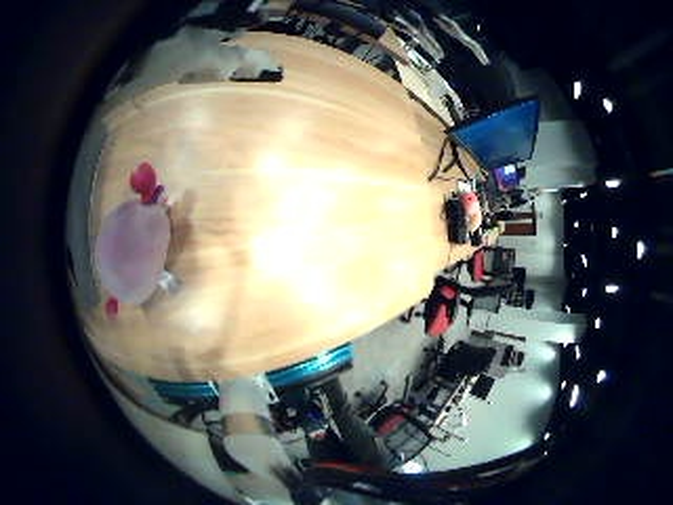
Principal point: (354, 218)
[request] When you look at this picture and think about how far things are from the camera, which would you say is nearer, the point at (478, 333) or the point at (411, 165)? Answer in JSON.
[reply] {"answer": "point at (411, 165)"}
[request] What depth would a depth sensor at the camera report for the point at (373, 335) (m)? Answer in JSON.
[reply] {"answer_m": 1.22}
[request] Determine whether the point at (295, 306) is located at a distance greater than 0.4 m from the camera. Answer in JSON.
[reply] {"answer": false}
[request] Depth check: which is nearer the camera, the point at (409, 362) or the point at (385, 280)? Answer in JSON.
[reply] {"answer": "point at (385, 280)"}
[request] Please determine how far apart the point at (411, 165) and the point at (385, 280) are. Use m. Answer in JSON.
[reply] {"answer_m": 0.31}
